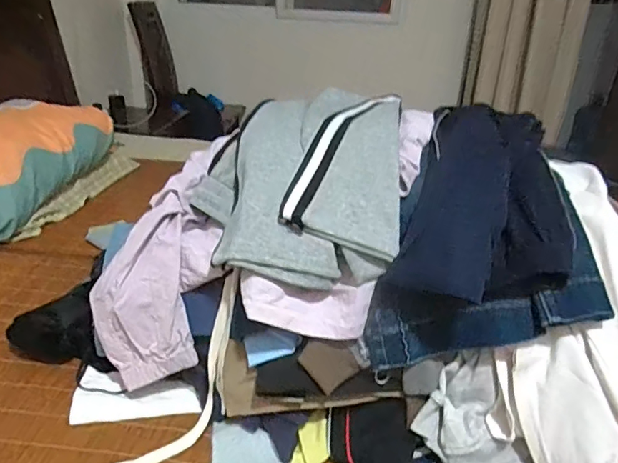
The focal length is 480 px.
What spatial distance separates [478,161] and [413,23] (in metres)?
2.263

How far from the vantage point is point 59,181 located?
4.216 ft

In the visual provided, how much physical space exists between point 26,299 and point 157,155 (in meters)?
1.104

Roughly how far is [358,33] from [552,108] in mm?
1129

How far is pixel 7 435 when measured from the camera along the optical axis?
665mm

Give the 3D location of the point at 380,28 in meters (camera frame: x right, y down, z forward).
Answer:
(0.404, -1.144, 2.707)

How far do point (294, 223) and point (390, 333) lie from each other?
18.3 centimetres

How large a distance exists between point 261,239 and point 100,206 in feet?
3.175

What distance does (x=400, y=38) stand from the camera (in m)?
2.702

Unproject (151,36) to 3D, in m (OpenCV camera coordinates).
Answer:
(-0.837, -1.035, 2.556)

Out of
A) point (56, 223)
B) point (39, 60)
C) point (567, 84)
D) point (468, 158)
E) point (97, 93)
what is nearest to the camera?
point (468, 158)

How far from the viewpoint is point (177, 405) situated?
721mm

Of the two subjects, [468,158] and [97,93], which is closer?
[468,158]

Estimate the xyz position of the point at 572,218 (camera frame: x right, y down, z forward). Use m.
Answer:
(0.341, -0.016, 0.623)

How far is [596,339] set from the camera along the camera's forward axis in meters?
0.577

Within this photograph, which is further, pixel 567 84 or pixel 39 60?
pixel 567 84

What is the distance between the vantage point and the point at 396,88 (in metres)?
2.803

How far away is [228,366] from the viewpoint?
657mm

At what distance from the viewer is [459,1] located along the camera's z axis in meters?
2.486

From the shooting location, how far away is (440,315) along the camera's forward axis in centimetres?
59.9

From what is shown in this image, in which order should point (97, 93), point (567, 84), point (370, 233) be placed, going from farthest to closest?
1. point (567, 84)
2. point (97, 93)
3. point (370, 233)

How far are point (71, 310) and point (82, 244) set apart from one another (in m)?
0.363

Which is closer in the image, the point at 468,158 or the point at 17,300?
the point at 468,158
